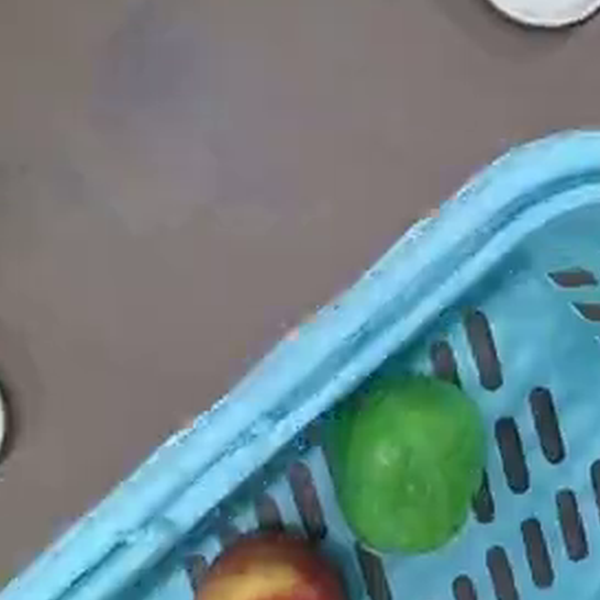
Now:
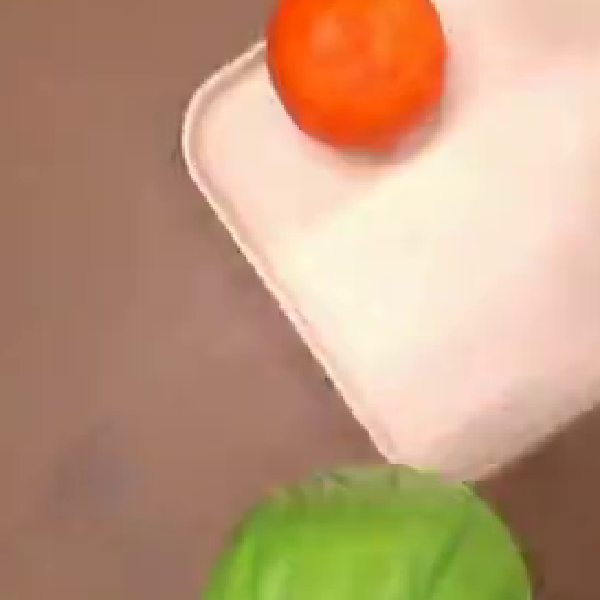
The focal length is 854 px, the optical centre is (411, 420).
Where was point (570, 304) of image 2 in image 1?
out of view
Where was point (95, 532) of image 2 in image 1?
[168, 129]
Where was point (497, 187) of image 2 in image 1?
out of view
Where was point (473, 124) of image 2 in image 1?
out of view
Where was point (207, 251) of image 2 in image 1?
out of view
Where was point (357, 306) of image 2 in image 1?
out of view
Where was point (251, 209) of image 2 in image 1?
out of view
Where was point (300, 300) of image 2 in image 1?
out of view
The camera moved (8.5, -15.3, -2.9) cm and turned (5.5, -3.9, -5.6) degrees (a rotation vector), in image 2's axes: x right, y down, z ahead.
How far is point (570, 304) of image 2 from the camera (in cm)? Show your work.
Same point in image 1: out of view, so can't triangulate
Depth by eye ≈ 39.9 cm
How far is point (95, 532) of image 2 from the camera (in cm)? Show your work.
Same point in image 1: (168, 129)
Lens distortion: small
Without the rotation = (168, 129) rotated by (-5.5, 3.9, 5.6) degrees = (260, 203)
Shift in y = 203 − 532 = -329 px
Pixels from centre = 203 − 420 = -217 px
Depth = (focal length × move down − pixels from centre × move ahead) ÷ shift = (854 × (-15.3) − (-217) × (-2.9)) ÷ (-329) = (-13066.2 − 629.3) ÷ (-329) = -13695.5 ÷ (-329) = 41.6 cm
